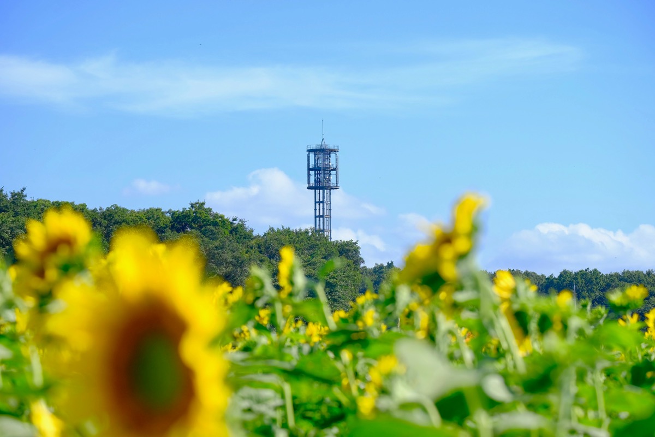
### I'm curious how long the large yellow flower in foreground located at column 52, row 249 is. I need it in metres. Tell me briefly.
0.17 m or so.

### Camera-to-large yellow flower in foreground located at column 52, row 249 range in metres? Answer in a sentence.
The large yellow flower in foreground located at column 52, row 249 sits about 2.05 m away.

